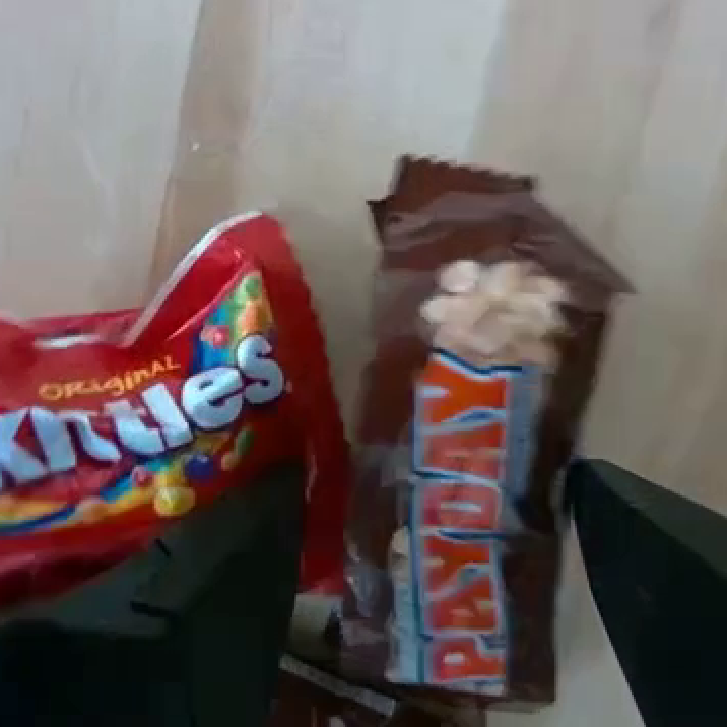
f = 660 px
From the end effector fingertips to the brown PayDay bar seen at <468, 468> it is 0.015 metres.
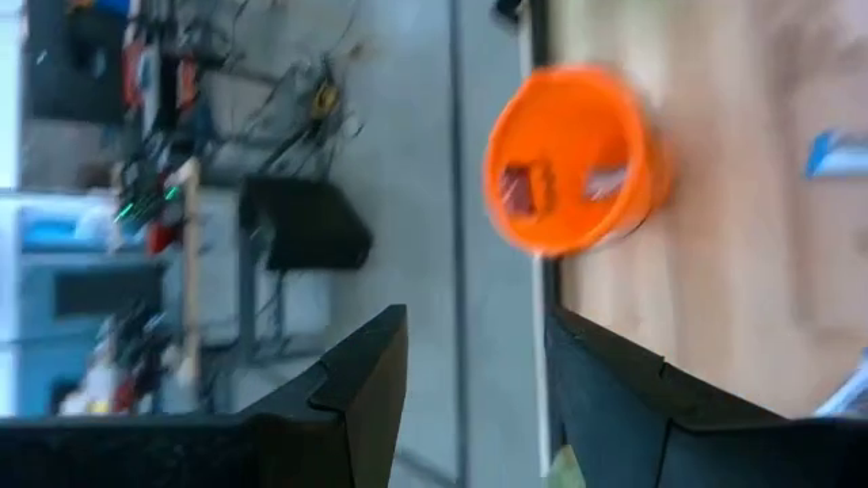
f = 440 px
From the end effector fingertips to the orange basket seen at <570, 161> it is 0.425 metres.
